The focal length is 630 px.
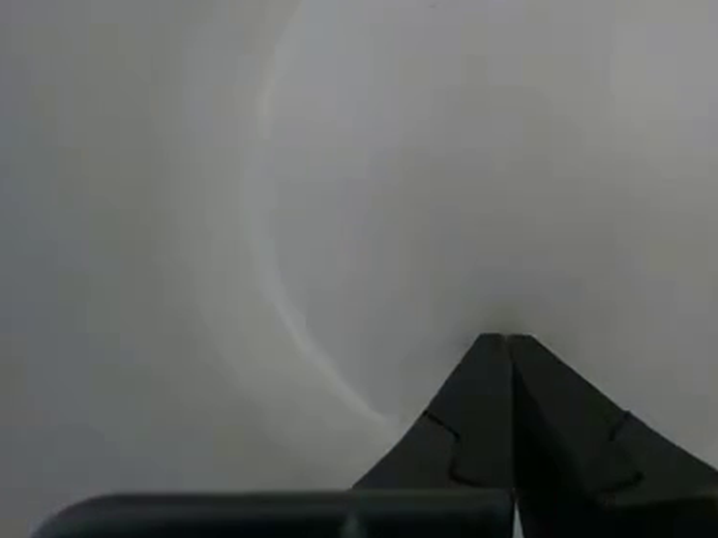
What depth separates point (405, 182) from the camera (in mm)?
126

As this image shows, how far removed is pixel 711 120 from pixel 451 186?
0.174 feet

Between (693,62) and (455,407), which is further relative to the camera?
(693,62)

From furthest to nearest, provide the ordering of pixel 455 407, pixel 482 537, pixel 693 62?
pixel 693 62 → pixel 455 407 → pixel 482 537

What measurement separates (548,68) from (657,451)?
0.08 meters

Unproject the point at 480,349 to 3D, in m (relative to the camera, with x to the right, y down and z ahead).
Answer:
(0.019, 0.013, 0.097)

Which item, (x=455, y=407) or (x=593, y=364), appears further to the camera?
(x=593, y=364)

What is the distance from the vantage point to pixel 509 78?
11.9 cm

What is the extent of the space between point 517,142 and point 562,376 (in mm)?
54

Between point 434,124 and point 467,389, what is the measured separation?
2.41 inches

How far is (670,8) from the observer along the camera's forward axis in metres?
0.11

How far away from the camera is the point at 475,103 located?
121mm

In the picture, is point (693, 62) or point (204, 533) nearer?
point (204, 533)

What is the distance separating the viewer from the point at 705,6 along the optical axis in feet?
0.36

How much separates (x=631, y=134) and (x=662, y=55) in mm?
16

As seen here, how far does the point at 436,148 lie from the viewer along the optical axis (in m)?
0.12

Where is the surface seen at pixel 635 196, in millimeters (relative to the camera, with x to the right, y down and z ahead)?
(55, -14, 118)

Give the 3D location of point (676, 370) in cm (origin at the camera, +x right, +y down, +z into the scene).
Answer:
(6.6, 2.1, 12.3)

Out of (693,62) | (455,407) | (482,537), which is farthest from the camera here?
(693,62)

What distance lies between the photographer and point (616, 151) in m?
0.12

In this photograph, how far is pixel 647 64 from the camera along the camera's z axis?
114 millimetres

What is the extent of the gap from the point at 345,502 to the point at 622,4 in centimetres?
11.2

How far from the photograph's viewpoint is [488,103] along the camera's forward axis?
0.12 metres
